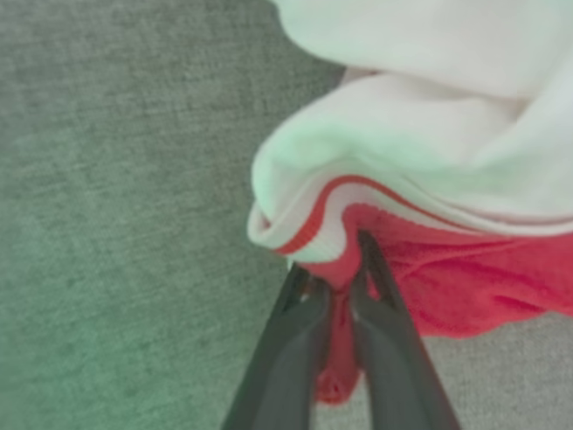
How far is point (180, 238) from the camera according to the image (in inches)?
3.76

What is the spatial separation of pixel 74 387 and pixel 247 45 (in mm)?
85

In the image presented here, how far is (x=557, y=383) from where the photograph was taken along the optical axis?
12.8 cm

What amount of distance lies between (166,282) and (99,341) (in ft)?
0.066

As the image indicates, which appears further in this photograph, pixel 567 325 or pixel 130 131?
pixel 567 325

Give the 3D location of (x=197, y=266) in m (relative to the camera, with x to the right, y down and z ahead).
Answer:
(-0.019, 0.011, 0.098)

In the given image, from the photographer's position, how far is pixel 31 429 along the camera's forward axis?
0.357ft

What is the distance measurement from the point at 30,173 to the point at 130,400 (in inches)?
2.23

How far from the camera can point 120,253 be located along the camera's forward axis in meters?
0.095

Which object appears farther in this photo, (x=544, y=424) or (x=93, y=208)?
(x=544, y=424)

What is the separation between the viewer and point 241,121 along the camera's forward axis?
0.087 meters

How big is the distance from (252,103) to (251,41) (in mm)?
12

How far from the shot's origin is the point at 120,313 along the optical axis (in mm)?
100

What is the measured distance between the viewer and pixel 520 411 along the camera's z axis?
5.16 inches

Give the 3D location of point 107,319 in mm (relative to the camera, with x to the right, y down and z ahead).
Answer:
(-38, 22, 101)

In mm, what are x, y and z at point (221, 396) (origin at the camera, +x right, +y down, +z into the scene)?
(-15, 44, 111)

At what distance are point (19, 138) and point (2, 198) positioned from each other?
0.50 inches

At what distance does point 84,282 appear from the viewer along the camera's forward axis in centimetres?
9.7

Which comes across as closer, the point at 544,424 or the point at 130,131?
the point at 130,131

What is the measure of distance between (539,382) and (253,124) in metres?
0.117

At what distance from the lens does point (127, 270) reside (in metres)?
0.097
